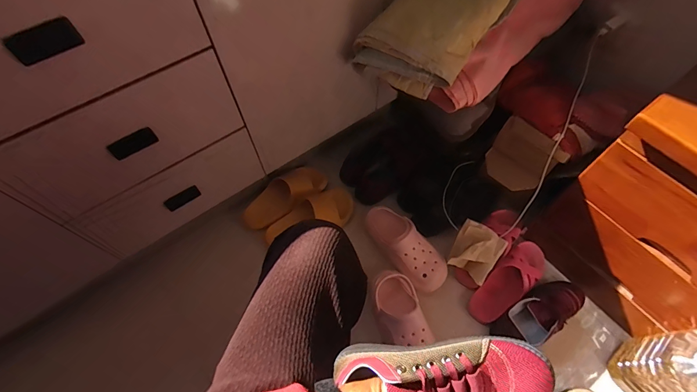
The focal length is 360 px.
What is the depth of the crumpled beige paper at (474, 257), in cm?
89.4
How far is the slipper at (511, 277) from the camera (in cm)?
90.8
